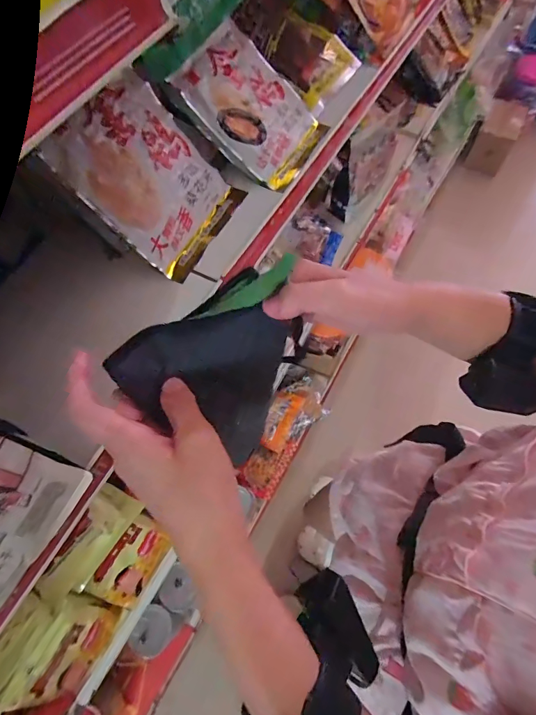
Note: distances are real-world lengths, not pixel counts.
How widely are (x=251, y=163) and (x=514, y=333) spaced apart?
0.45m

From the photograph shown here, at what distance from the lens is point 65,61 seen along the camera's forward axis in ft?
0.72

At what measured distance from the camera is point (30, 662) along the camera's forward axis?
52.1 cm

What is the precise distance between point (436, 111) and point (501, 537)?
134.5 cm

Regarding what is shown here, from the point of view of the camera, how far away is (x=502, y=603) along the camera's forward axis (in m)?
0.19

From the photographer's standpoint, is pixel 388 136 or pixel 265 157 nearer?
pixel 265 157

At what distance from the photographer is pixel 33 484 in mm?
365

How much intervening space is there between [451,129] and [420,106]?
1.472 ft

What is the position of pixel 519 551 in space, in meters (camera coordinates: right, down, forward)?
(0.126, 0.097, 0.195)

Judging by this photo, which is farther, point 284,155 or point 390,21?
point 390,21

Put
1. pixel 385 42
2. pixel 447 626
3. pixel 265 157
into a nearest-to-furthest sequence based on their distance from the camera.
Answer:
pixel 447 626, pixel 265 157, pixel 385 42

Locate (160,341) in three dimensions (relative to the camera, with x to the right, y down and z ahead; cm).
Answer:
(-7.4, -1.1, 26.6)

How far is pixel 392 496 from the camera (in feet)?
1.30

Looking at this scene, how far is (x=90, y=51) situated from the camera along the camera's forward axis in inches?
8.89

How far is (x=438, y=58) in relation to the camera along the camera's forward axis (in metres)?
1.19

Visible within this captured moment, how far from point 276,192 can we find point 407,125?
0.85 m

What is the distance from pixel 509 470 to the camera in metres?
0.24

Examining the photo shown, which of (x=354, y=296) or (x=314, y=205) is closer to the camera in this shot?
(x=354, y=296)

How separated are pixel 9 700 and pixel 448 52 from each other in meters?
1.83

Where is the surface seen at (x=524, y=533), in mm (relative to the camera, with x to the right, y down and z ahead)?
(132, 90, 199)

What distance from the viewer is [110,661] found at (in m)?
0.65

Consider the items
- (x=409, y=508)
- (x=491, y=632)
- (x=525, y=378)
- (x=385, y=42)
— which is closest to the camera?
(x=491, y=632)

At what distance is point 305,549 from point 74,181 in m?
1.19
